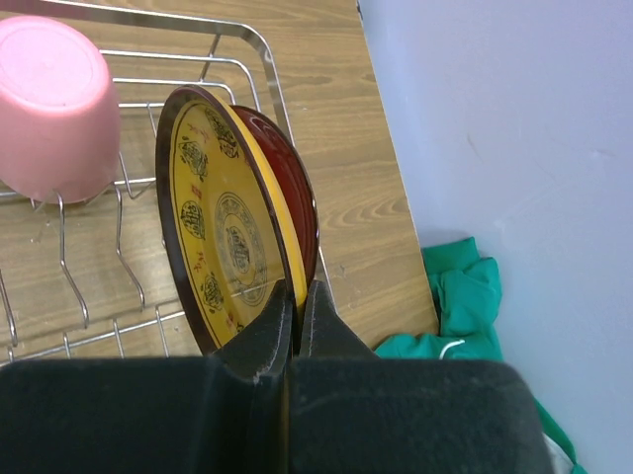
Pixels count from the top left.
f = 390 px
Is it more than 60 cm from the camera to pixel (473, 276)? no
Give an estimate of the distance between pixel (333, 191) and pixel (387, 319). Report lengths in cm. 15.8
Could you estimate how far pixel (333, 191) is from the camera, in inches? 17.0
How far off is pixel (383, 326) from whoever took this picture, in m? 0.440
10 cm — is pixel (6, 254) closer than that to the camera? no
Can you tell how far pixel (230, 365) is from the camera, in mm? 73
